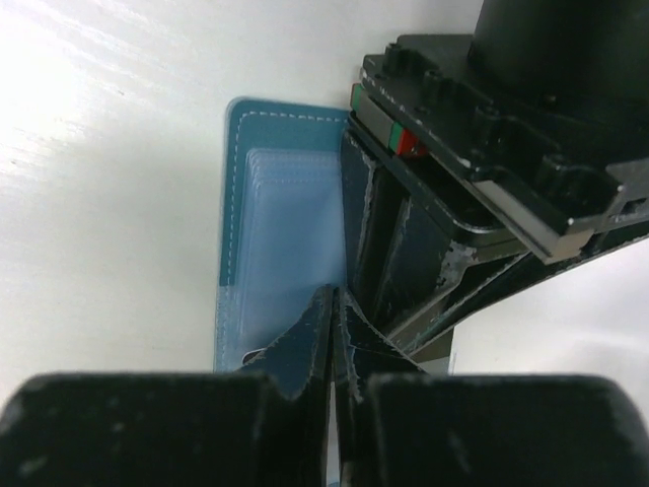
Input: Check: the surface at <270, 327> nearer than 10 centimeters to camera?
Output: No.
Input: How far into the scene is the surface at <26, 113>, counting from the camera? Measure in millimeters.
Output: 105 millimeters.
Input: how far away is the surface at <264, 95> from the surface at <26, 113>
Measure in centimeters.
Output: 5.8 centimeters.
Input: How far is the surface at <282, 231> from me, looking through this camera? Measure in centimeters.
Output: 13.8 centimeters.
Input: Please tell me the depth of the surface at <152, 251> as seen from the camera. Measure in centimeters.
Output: 13.0 centimeters.
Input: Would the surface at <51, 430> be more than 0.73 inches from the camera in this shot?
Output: Yes.
